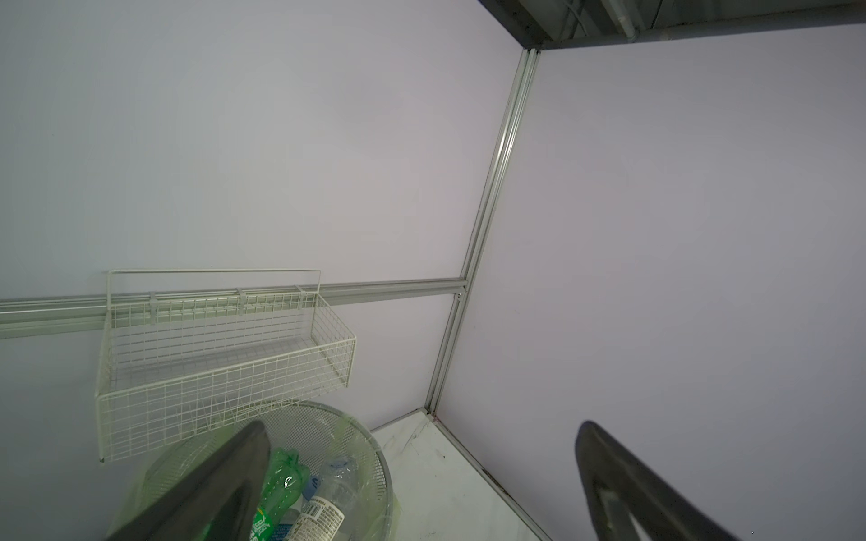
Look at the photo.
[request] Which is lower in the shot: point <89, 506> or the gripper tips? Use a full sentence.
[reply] In the shot, point <89, 506> appears lower than the gripper tips.
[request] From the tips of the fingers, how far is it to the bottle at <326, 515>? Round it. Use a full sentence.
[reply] Measured from the fingertips, the bottle at <326, 515> is 13 inches away.
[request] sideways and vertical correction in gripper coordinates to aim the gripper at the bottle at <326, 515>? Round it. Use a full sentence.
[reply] The alignment correction needed for the bottle at <326, 515> in the gripper's frame is 4 inches to the left and 11 inches down.
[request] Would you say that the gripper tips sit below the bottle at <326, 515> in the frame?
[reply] No.
